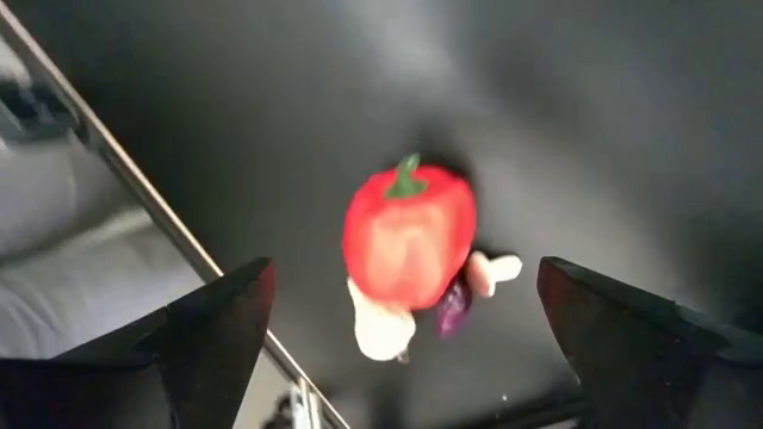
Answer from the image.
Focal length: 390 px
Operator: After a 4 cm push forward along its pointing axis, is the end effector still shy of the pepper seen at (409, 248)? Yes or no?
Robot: yes
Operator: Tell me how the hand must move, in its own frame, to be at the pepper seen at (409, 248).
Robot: 0.5 cm to the right; 3.4 cm down; 9.1 cm forward
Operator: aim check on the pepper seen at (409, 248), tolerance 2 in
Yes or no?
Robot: yes
